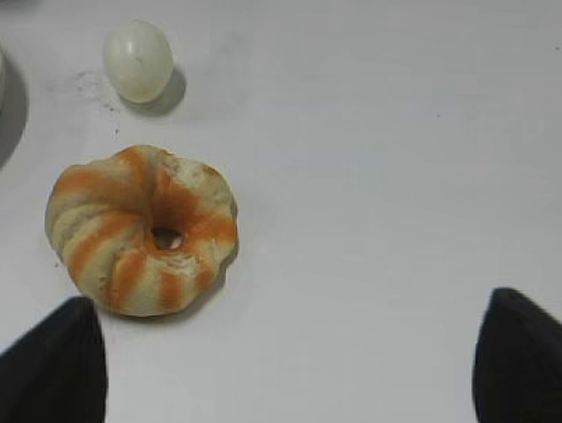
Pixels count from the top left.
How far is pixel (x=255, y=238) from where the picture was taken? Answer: 16.6in
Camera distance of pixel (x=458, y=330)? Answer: 14.9in
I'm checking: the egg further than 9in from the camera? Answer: Yes
